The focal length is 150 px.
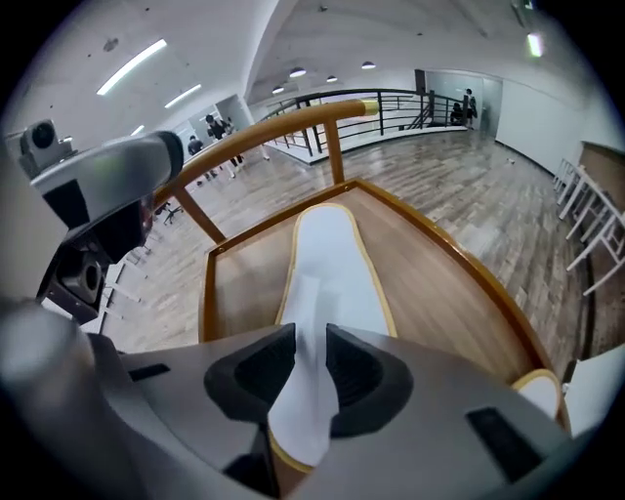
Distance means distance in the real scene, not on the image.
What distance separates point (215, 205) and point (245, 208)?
3.149ft

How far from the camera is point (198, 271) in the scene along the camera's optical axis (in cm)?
133.0

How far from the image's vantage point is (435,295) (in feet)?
0.36

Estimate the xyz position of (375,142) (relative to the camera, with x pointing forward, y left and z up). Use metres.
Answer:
(2.190, -1.177, 2.046)

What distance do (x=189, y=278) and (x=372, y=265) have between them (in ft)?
5.91

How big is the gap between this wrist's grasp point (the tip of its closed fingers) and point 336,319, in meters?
0.03

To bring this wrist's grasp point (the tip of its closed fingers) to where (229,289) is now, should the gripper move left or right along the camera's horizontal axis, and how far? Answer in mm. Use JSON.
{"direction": "left", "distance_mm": 97}

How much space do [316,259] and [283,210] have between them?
0.11 metres

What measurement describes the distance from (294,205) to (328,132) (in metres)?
0.12

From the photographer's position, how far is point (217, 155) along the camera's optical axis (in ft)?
0.47

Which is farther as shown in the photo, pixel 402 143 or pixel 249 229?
pixel 402 143

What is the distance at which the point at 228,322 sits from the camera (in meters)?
0.14

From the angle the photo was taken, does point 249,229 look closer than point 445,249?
No

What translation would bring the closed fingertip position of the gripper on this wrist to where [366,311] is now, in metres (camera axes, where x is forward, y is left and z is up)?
(0.012, -0.055, 0.004)

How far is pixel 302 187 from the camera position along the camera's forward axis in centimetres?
174.8

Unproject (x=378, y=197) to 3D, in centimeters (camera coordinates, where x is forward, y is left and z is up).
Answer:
(19.9, -9.9, 8.3)

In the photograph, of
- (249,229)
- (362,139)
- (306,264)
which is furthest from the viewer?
(362,139)

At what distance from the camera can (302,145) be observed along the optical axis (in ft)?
8.21

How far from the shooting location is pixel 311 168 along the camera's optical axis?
6.805ft

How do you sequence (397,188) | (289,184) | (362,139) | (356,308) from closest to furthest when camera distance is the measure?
(356,308), (397,188), (289,184), (362,139)

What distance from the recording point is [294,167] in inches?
90.20

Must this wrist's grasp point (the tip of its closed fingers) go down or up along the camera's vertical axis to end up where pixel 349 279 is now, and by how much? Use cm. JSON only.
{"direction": "up", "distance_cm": 2.9}

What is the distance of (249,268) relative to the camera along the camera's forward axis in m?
0.18

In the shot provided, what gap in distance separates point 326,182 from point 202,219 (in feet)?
5.68

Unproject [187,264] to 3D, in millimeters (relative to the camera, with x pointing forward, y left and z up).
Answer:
(1480, 1499, -121)

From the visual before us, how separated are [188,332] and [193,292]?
0.39 m

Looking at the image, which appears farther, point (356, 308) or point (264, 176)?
point (264, 176)
